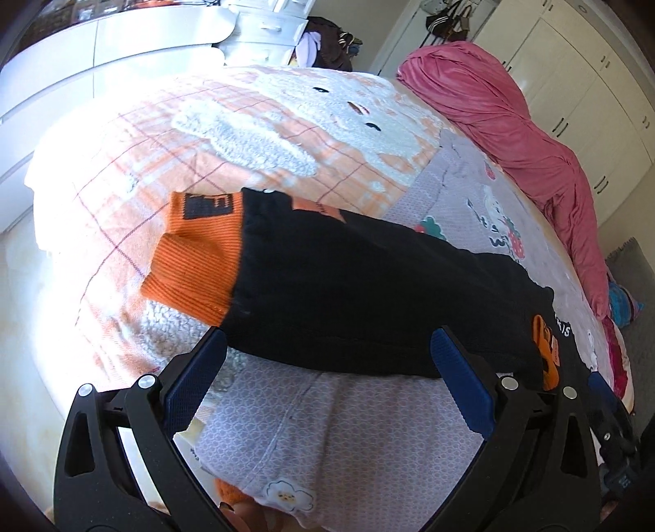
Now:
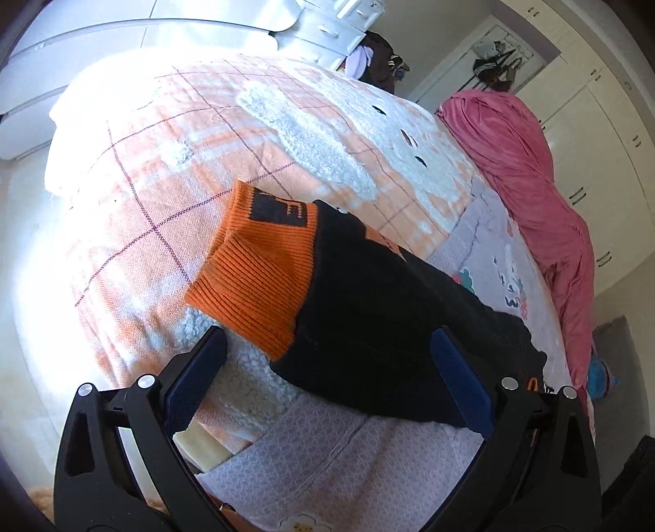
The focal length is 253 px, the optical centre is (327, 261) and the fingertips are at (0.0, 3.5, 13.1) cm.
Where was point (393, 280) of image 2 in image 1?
[334, 243]
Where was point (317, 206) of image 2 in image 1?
[242, 193]
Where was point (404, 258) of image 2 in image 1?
[343, 220]
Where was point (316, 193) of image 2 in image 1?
[248, 182]
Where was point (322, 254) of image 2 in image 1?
[250, 233]
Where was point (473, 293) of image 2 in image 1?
[442, 239]
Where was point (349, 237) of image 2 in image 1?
[276, 212]
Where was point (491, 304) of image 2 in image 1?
[468, 247]
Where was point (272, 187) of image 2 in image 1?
[206, 188]
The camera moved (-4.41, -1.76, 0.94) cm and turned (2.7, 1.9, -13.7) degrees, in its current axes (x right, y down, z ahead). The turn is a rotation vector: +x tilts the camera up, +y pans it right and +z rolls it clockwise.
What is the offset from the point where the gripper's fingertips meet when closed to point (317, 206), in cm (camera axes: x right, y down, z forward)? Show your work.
In image 1: (242, 193)
Lens distortion: too large to triangulate
Depth by eye ≈ 15.0 cm
Right of the camera = (x - centre x) * depth / focal length = (317 - 327) * 15.0 / 253 = -0.6 cm
Down from the camera = (y - centre y) * depth / focal length = (206 - 261) * 15.0 / 253 = -3.3 cm
Offset = (right, down, depth) - fingertips = (-0.6, -3.3, 15.0) - (0.0, 3.5, 13.1) = (-0.6, -6.8, 1.9) cm
Between the fingers? no
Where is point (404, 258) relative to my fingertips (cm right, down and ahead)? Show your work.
In image 1: (343, 220)
Lens distortion: small
Corrected for the turn = (343, 220) rotated by (-2.7, -1.9, 13.7) degrees = (342, 236)
Shift in x = 342 - 404 = -62 px
Pixels from centre = 342 - 327 = 15 px
Depth = (focal length * move right - pixels from centre * move ahead) / shift = (253 * (-4.41) - 15 * 0.94) / (-62) = (-1115.73 - 14.1) / (-62) = -1129.83 / (-62) = 18.2 cm
Right of the camera ≈ 5.7 cm
Down from the camera ≈ -0.2 cm
Offset = (right, down, depth) - fingertips = (5.7, -0.2, 18.2) - (0.0, 3.5, 13.1) = (5.7, -3.7, 5.1) cm
Between the fingers? no
